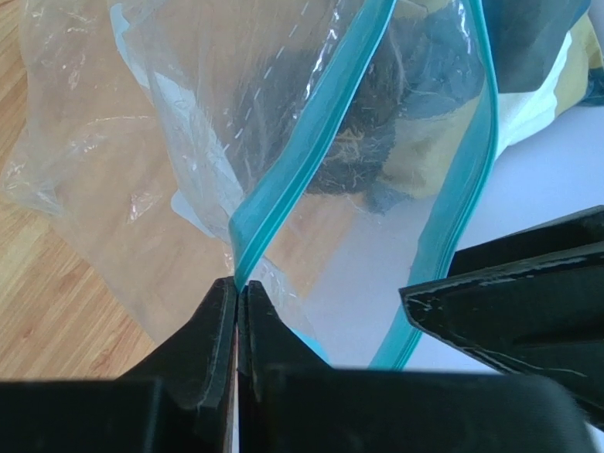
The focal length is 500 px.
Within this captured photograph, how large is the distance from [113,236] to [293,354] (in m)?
0.36

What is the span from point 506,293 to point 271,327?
9.3cm

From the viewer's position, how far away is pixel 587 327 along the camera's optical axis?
6.27 inches

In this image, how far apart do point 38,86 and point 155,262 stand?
21.0 cm

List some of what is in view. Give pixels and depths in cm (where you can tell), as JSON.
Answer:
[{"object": "zipper", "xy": [317, 131]}, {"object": "bag", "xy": [93, 165], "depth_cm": 36.5}]

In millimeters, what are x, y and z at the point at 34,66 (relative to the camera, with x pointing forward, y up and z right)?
(298, 102, -170)

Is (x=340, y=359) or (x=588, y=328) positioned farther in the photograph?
(x=340, y=359)

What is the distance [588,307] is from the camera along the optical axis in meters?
0.16

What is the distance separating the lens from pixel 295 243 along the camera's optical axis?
2.271 feet

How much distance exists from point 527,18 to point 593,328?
463 mm

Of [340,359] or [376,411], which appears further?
[340,359]

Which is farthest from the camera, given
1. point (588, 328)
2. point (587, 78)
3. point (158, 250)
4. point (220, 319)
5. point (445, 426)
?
point (587, 78)

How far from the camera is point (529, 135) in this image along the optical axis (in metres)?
0.80

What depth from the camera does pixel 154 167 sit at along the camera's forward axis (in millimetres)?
414

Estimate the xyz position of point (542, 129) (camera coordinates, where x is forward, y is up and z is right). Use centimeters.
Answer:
(86.0, 15.6, 38.2)

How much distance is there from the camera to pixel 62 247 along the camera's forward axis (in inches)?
14.54

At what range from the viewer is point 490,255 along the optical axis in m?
0.21

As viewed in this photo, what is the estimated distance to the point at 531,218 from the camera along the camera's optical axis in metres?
0.82
